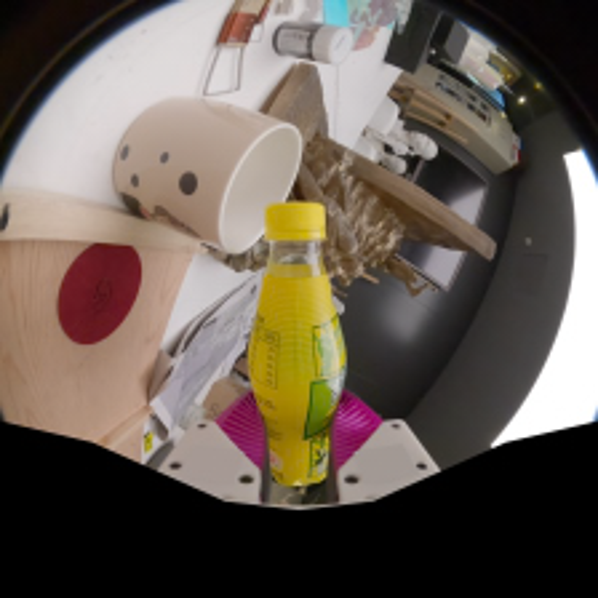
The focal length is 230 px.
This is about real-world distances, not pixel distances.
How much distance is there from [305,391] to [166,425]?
357mm

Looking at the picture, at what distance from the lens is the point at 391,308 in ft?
7.546

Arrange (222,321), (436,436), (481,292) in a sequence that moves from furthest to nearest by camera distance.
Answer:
(481,292) → (436,436) → (222,321)

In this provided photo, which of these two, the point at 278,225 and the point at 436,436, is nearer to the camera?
the point at 278,225

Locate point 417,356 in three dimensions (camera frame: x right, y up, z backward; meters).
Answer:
(1.348, -0.662, -2.361)

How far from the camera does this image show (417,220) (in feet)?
1.157

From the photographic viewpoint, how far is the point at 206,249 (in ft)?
0.783

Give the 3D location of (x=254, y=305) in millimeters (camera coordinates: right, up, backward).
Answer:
(-129, -21, -670)

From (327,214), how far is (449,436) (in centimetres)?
260.2

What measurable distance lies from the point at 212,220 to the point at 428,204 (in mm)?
333

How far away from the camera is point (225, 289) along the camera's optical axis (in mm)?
421

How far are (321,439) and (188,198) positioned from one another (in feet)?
0.474

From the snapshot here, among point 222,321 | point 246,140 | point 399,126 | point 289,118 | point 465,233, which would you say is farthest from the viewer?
point 399,126

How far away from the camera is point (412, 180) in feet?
6.337

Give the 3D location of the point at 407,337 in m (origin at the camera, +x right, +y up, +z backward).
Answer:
(1.175, -0.430, -2.338)

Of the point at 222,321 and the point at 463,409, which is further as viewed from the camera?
the point at 463,409

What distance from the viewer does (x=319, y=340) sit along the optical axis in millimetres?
101

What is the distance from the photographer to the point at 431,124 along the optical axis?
1695mm

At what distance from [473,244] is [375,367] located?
236.4 centimetres

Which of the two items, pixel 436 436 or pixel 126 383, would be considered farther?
pixel 436 436

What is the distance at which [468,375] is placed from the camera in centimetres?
193.2

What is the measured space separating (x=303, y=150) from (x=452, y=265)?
7.828ft

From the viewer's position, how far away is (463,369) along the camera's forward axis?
2048 millimetres
